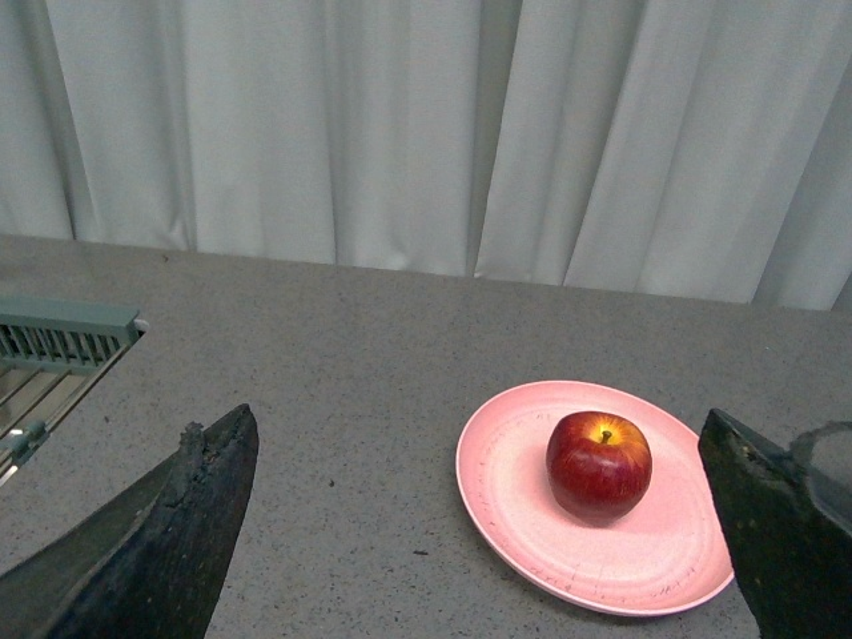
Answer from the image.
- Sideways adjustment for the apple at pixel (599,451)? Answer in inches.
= right: 4.6
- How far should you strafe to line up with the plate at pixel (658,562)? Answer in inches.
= right: 6.4
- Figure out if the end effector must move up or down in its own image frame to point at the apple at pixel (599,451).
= down
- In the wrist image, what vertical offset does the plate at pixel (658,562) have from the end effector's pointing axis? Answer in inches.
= down: 11.1
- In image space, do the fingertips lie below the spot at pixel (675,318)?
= yes
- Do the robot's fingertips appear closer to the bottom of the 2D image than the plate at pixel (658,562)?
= no
